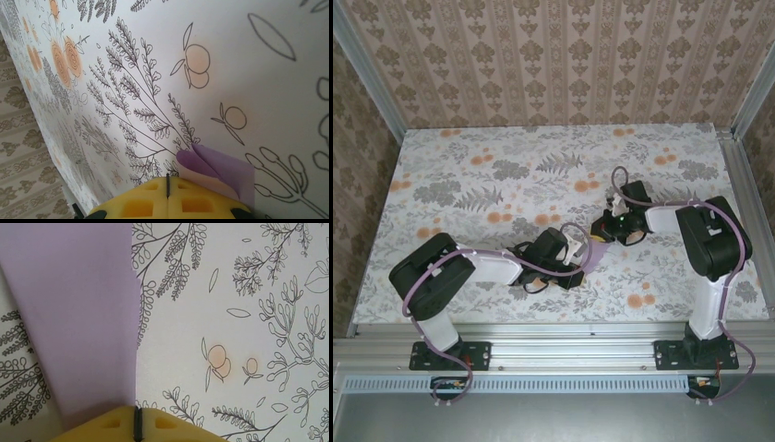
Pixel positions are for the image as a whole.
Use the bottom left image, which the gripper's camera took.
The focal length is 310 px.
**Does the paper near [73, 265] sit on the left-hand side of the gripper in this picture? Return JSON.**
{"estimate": true}

